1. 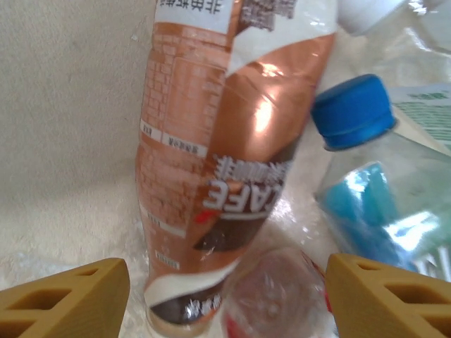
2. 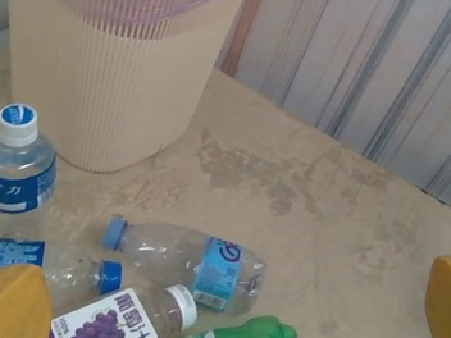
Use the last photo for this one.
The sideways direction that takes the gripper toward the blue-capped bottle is left.
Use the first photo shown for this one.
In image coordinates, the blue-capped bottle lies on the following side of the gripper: right.
